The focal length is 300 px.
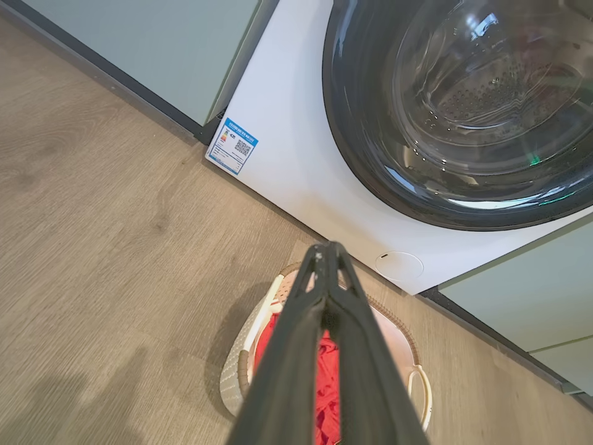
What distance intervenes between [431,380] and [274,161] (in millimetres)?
629

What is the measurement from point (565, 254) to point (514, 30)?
0.460 m

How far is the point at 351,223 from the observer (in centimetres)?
64.9

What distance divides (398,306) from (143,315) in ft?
1.889

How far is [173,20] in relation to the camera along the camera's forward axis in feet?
1.566

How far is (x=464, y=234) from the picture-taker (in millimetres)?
569

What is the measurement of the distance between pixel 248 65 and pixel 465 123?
356 mm

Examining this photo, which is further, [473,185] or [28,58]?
[28,58]

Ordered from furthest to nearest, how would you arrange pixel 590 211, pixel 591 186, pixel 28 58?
pixel 28 58, pixel 590 211, pixel 591 186

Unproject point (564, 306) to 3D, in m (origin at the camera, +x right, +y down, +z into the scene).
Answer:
(0.649, 0.206, 0.656)

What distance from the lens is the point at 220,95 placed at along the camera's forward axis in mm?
549

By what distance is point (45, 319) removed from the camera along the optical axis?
42.4 centimetres

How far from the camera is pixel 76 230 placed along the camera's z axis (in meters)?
0.498

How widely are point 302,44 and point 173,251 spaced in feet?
1.298

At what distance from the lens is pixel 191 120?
61.6cm

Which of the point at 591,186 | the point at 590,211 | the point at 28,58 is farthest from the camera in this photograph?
the point at 28,58

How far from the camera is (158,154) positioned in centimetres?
64.1

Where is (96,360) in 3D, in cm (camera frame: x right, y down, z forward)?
(-26.0, 18.0, 42.8)

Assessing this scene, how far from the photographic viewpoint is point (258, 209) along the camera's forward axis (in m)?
0.694

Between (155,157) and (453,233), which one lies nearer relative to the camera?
(453,233)

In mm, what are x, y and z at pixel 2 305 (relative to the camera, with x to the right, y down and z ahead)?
(-366, 103, 411)

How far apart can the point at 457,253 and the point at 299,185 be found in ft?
1.193
